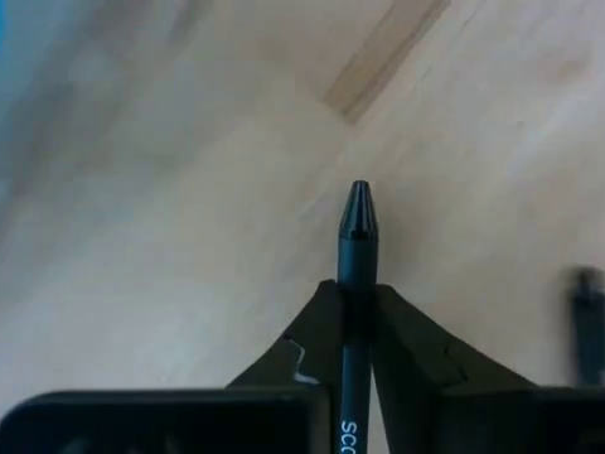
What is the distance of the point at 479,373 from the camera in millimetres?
60

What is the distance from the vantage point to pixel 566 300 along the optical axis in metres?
0.128

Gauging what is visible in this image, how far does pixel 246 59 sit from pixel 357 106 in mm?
31

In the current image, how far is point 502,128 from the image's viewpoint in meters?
0.111

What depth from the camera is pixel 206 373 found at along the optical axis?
0.129m

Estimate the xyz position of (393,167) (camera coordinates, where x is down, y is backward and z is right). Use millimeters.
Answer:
(-17, -113, 25)

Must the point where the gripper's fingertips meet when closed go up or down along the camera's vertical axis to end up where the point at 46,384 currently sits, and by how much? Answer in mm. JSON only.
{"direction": "down", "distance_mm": 28}

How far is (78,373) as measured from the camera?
126mm

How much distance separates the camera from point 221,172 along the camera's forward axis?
111mm

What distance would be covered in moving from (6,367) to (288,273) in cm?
8.9

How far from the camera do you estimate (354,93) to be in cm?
10.7

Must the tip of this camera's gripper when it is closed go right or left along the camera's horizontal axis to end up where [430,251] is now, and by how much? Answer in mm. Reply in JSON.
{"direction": "right", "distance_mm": 24}

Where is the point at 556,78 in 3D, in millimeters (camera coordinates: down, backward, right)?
(-40, -108, 69)

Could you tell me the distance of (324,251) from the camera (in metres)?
0.119

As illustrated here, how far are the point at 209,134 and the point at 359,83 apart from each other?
0.041m

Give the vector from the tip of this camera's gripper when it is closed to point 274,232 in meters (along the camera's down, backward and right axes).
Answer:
(-0.018, -0.008, -0.022)

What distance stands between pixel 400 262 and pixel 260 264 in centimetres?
4.2

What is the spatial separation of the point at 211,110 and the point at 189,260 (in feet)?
0.138

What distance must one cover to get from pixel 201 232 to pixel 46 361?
0.207 ft

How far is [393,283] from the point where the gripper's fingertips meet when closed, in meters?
0.020

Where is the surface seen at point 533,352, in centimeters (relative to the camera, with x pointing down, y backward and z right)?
(4.2, -13.3, 7.8)

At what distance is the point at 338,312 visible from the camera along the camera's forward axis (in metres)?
0.086
